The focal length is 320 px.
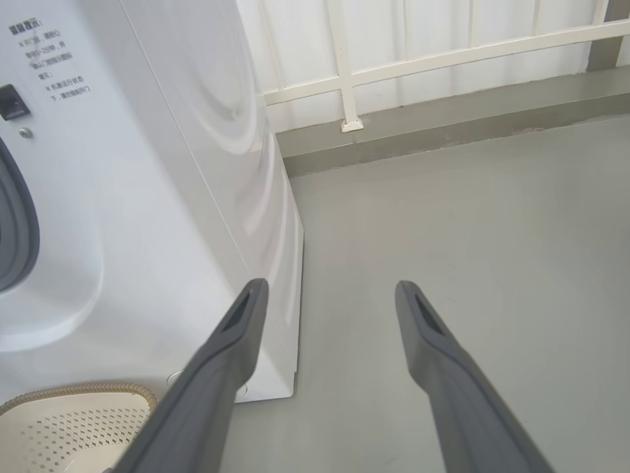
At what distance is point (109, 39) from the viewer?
205 mm

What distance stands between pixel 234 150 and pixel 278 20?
2.343 feet

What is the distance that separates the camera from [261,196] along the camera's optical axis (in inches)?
18.83

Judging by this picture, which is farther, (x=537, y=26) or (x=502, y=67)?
(x=502, y=67)

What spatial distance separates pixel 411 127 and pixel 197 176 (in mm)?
837

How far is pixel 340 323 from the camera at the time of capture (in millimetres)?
570

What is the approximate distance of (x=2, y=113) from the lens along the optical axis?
9.15 inches

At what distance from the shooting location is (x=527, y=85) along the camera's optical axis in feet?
3.386

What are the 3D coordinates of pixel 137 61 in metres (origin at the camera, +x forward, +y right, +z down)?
(0.228, -0.125, -0.123)

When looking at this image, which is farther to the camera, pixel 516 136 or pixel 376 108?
pixel 376 108

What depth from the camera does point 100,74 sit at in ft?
0.669

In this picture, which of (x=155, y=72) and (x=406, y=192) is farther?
(x=406, y=192)

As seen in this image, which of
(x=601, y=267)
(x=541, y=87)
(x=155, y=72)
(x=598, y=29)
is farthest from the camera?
(x=541, y=87)

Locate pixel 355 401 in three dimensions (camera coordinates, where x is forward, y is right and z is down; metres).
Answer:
(0.459, 0.058, 0.234)

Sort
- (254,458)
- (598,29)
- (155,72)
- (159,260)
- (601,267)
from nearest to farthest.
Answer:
(155,72) < (159,260) < (254,458) < (601,267) < (598,29)

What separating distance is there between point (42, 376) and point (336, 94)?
978mm

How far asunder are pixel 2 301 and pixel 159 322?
0.610ft

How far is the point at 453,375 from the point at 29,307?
1.518 ft

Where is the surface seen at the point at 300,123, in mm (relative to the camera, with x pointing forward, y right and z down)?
(1100, -45, -378)

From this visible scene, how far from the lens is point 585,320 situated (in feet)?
1.533

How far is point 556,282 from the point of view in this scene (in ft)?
1.733

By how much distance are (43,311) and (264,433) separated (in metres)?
0.318

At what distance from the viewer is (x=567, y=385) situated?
40.6cm
